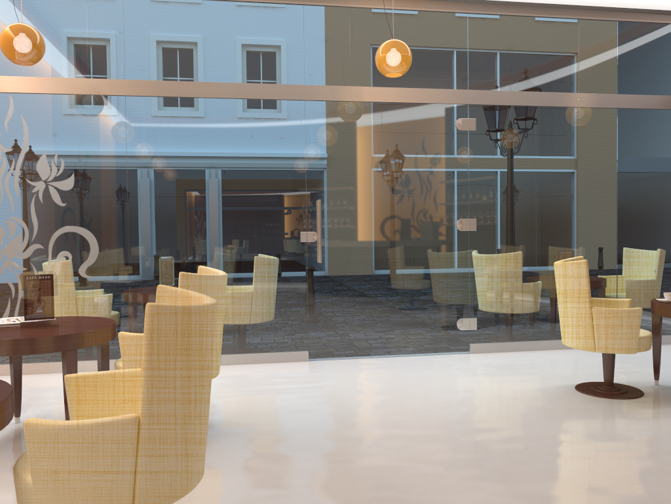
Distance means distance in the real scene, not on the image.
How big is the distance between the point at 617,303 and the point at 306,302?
2705 millimetres

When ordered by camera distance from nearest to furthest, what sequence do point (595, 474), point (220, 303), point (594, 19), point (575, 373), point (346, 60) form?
1. point (595, 474)
2. point (220, 303)
3. point (575, 373)
4. point (346, 60)
5. point (594, 19)

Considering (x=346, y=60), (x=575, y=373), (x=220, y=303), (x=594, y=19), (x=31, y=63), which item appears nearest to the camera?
(x=220, y=303)

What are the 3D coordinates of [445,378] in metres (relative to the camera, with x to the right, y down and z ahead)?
(0.92, 1.06, 4.86)

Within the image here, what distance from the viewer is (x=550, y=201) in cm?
597

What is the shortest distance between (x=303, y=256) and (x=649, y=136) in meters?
3.87

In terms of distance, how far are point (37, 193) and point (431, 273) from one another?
147 inches

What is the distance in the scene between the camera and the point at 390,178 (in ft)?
18.7

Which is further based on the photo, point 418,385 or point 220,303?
point 418,385

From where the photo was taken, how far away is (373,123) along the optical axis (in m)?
5.65

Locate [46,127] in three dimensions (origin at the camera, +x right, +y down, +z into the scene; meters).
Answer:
(-2.58, -1.11, 5.18)

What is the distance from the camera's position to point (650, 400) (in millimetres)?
4172

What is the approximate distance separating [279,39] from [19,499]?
15.1 ft

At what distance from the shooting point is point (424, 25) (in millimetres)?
5707

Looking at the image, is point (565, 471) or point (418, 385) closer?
point (565, 471)

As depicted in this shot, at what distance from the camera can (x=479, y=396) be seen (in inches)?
170

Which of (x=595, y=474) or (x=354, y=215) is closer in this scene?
(x=595, y=474)

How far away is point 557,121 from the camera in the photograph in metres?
5.96

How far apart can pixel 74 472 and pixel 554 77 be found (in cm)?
573

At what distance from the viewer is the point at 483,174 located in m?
5.85

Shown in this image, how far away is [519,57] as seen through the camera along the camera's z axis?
587cm

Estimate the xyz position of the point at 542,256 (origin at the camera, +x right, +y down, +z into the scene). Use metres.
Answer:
(2.13, 0.04, 5.97)

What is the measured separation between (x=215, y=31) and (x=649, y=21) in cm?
446
